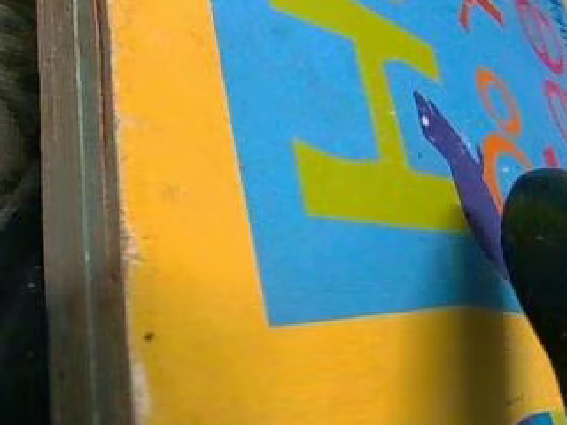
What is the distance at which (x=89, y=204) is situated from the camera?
0.067m

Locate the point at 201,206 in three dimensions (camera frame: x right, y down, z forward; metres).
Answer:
(-0.008, -0.001, 0.073)

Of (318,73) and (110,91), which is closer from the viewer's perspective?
(110,91)

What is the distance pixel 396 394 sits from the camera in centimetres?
8.7

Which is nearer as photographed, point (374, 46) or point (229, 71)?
point (229, 71)

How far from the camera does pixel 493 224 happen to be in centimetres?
11.9

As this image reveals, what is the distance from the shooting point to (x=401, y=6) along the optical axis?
12.3 cm

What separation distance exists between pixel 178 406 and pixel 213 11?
0.045 metres

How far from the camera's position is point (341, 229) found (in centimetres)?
8.8

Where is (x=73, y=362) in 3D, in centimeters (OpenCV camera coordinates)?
(-1.9, 1.3, 6.7)

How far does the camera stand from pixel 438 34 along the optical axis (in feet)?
0.429

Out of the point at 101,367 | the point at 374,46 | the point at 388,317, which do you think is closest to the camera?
the point at 101,367

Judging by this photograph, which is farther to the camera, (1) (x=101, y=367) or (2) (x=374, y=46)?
(2) (x=374, y=46)

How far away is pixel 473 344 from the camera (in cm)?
10.2

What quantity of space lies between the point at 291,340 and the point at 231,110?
26 mm

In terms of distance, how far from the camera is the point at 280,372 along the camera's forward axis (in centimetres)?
7.4

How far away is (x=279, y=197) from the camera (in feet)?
0.267

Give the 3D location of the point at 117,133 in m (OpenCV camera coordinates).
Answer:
(-0.016, -0.008, 0.068)

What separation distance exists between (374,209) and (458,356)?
0.023 meters

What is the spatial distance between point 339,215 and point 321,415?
0.079ft

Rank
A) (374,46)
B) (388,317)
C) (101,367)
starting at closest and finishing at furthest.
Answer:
1. (101,367)
2. (388,317)
3. (374,46)

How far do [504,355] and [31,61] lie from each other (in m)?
0.082
